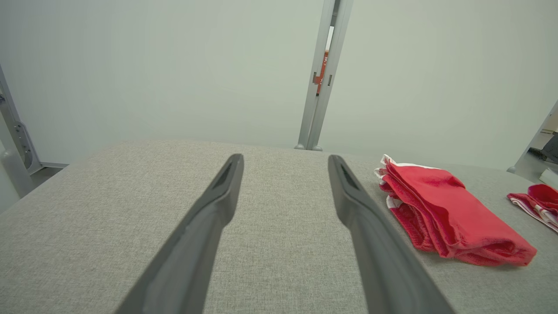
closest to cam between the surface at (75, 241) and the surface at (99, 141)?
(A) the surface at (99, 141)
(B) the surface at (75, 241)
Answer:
(B)
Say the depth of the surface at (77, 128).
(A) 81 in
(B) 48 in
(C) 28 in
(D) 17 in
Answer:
(C)
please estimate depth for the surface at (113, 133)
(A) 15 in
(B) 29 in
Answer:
(B)
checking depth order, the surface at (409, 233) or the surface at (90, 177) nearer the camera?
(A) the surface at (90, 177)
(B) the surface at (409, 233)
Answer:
(B)
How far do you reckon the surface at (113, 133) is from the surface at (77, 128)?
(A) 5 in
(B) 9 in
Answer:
(A)
